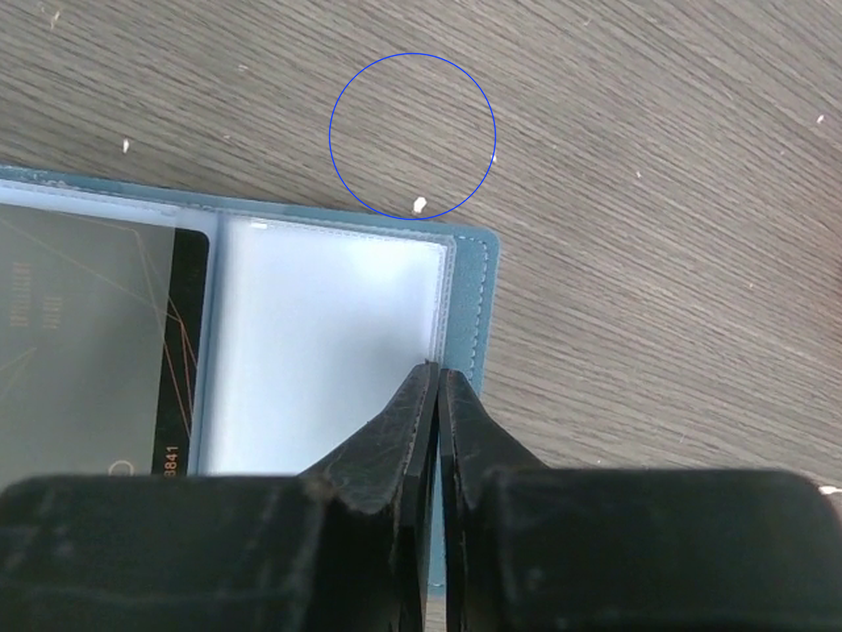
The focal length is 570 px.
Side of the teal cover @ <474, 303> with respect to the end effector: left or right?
Right for the teal cover @ <474, 303>.

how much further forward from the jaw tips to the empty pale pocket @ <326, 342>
1.6 centimetres or so.

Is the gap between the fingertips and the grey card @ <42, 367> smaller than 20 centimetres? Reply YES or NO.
YES

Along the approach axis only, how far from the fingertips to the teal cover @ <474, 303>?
3.6 centimetres in the pointing direction.

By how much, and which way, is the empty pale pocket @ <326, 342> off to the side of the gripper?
3.1 centimetres to the left.

